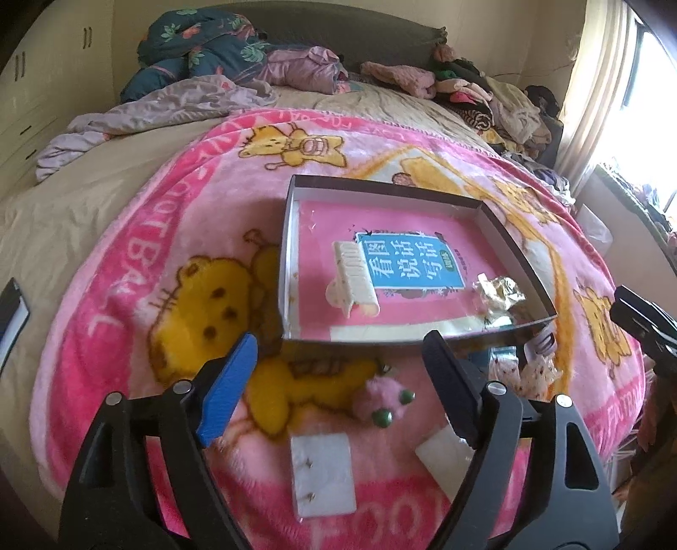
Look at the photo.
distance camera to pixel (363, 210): 0.343 meters
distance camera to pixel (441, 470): 0.147 meters
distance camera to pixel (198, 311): 0.208 meters
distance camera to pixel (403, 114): 0.899 meters
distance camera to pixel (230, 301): 0.219 meters
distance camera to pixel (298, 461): 0.140 meters
